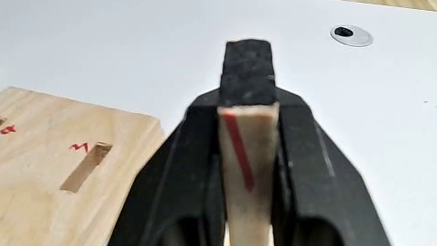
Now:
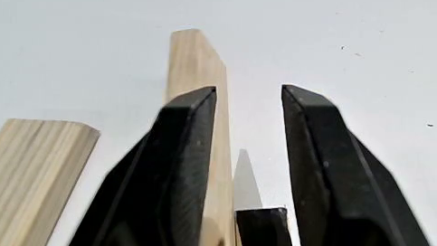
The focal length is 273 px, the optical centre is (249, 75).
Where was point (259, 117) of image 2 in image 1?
[378, 137]
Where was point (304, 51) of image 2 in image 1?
[399, 102]
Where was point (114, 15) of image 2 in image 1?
hidden
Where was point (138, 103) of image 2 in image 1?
hidden
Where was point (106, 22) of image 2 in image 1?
hidden
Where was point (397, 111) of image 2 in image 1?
out of view
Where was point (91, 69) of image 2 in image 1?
hidden
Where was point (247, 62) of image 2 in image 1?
[362, 105]
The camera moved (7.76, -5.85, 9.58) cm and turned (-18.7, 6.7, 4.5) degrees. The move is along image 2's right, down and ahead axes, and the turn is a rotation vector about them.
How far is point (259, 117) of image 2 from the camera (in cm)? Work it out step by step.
In image 1: (378, 137)
Lens distortion: small
With the camera's turn undone = (378, 137) rotated by (18.7, -6.7, -4.5) degrees = (340, 38)
Disparity in x = 340 - 259 = 81 px
Pixels from centre = 340 - 249 = 91 px
Depth = (focal length · move right - pixels from centre · move ahead) / disparity = (273 · 7.76 - 91 · 9.58) / 81 = (2118.48 - 871.78) / 81 = 1246.7 / 81 = 15.4 cm
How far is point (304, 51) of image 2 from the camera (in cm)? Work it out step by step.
In image 1: (399, 102)
Lens distortion: small
With the camera's turn undone = (399, 102) rotated by (18.7, -6.7, -4.5) degrees = (361, 2)
Disparity in x = 361 - 304 = 57 px
Pixels from centre = 361 - 249 = 112 px
Depth = (focal length · move right - pixels from centre · move ahead) / disparity = (273 · 7.76 - 112 · 9.58) / 57 = (2118.48 - 1072.96) / 57 = 1045.52 / 57 = 18.3 cm
